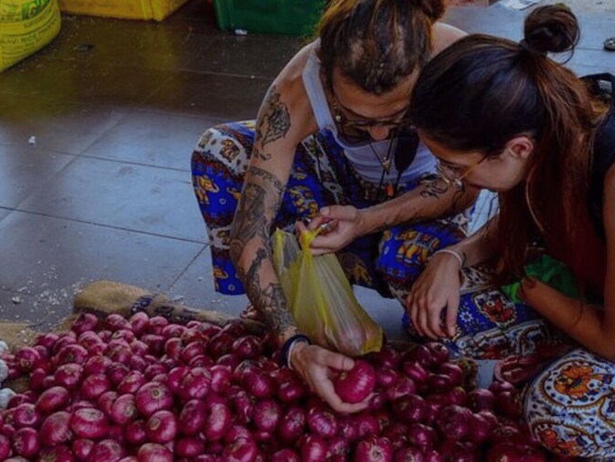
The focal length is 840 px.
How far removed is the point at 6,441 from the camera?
1.89 m

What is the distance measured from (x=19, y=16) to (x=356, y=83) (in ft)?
10.1

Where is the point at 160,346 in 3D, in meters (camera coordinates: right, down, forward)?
(-0.39, 0.31, 2.23)

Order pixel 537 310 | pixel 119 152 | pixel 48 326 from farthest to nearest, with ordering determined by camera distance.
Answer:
pixel 119 152, pixel 48 326, pixel 537 310

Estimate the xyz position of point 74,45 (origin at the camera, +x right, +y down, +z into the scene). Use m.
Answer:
(-1.26, -1.00, 4.54)

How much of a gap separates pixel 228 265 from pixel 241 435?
594 millimetres

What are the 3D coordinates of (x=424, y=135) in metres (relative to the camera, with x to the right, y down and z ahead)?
(0.21, -0.17, 1.51)

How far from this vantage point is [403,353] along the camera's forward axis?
2116 mm

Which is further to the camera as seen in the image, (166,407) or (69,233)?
(69,233)

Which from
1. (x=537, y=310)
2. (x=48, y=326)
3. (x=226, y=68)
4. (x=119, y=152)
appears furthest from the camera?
(x=226, y=68)

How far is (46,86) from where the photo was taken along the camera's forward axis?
13.5 feet

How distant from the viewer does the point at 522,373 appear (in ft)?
6.23

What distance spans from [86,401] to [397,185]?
927 millimetres

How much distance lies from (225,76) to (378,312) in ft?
6.43

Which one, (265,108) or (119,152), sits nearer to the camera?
(265,108)

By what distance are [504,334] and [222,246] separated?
0.80 metres

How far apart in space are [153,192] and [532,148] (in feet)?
6.43

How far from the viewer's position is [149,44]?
14.7ft

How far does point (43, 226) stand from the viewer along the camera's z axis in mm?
3050

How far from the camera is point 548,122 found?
4.74 ft

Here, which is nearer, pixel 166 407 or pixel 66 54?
pixel 166 407

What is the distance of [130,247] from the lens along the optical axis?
9.47 ft

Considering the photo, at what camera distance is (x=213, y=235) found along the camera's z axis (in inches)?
89.5
